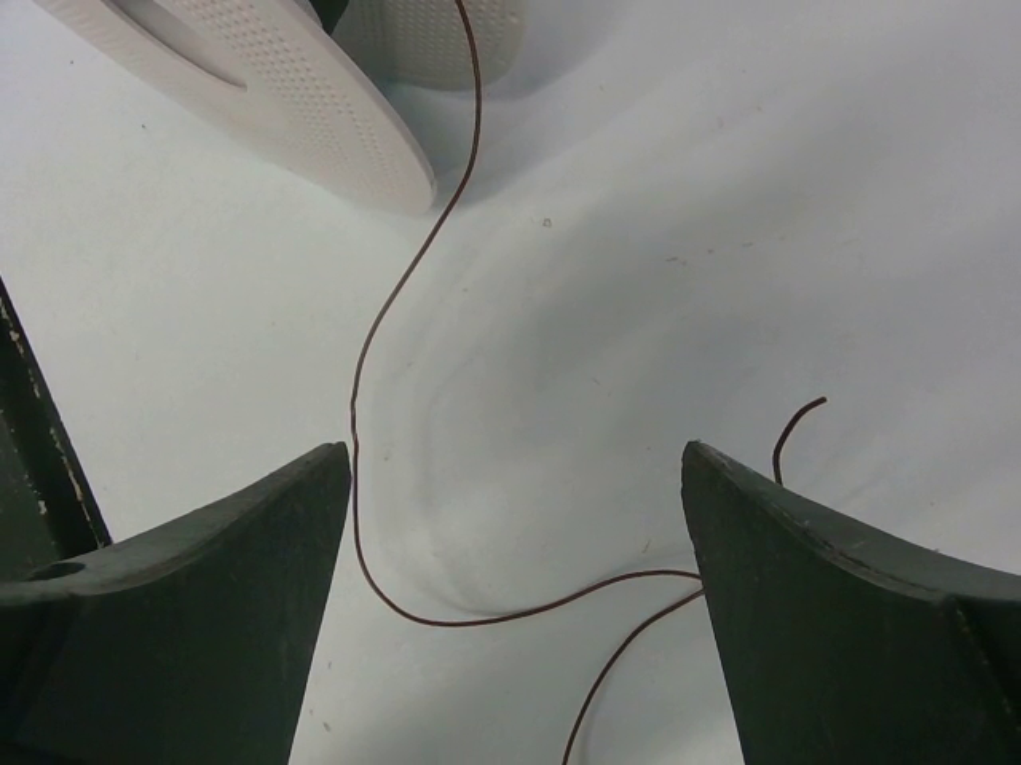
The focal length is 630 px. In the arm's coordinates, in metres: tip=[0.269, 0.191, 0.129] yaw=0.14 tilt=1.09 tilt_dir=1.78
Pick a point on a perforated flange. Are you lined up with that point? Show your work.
Perforated flange: pixel (409, 40)
Spot straight below the gripper: (551, 469)
Error right in the image ≈ -0.066 m
Error up in the image ≈ 0.205 m
Image right, in the arm's axes = (cos(yaw), sin(yaw)) = (cos(0.14), sin(0.14)) = (0.990, 0.140)
Image up, in the arm's axes = (-sin(yaw), cos(yaw)) = (-0.140, 0.990)
Move = error right × image right + error up × image up = -0.066 × (0.990, 0.140) + 0.205 × (-0.140, 0.990) = (-0.094, 0.194) m
Target = tip + move = (0.269, 0.191) + (-0.094, 0.194) = (0.175, 0.385) m
Length of the move = √((-0.094)² + 0.194²) = 0.216 m
Lined up (within 0.02 m)? 0.216 ≥ 0.02, so no
